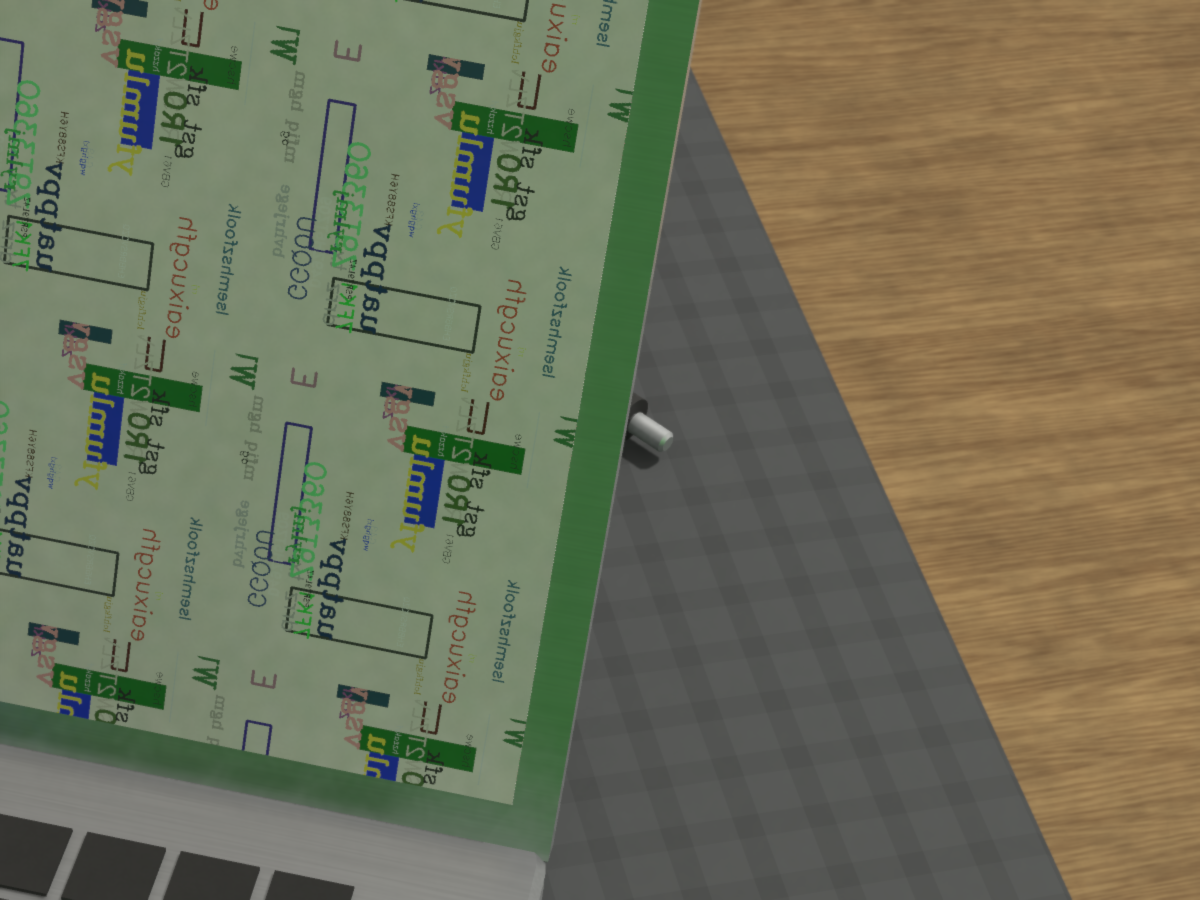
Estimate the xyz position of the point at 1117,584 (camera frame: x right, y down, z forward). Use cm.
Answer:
(37.2, 9.7, 185.9)

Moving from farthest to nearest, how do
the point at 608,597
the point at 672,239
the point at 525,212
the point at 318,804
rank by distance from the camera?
the point at 672,239 > the point at 608,597 > the point at 318,804 > the point at 525,212

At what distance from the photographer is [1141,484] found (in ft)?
6.347

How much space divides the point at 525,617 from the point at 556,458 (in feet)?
0.109

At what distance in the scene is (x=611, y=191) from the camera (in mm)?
474

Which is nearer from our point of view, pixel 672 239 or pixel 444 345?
pixel 444 345

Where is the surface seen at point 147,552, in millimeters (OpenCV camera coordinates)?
(-89, 20, 507)

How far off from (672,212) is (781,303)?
0.141 feet

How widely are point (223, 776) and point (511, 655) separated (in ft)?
0.216

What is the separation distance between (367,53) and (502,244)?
0.043m

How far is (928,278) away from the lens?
208.0 cm

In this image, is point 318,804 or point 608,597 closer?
point 318,804

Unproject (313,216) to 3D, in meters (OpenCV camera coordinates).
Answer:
(-0.054, -0.044, 0.482)

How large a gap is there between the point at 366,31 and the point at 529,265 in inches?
2.05

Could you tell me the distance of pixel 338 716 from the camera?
512 mm

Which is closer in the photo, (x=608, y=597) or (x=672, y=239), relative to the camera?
(x=608, y=597)

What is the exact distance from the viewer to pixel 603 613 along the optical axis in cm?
58.0

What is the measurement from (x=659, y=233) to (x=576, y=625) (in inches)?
3.11

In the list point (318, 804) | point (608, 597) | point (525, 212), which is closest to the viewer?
point (525, 212)

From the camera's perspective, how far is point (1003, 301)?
206.9cm

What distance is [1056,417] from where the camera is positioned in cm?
197.8

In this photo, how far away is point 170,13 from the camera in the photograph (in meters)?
0.474

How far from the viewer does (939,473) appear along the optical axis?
1923mm
